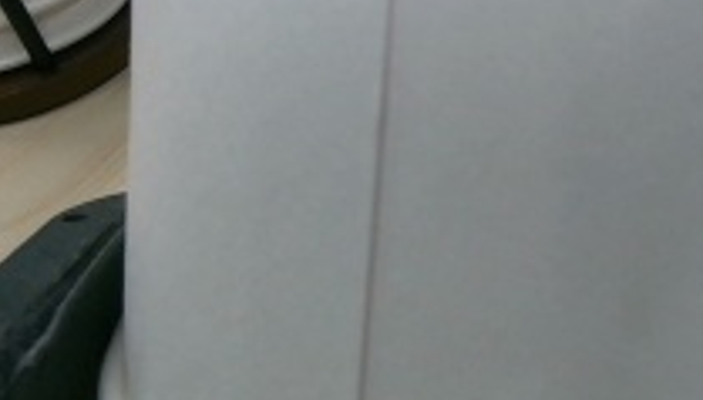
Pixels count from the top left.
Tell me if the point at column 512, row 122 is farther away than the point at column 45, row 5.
no

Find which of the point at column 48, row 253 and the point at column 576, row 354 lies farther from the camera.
the point at column 48, row 253

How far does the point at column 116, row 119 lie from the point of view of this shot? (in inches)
around 9.6in

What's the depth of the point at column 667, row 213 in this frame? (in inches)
around 2.1in

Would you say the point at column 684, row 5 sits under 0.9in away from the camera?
no

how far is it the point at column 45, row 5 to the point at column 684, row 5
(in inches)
around 8.9in

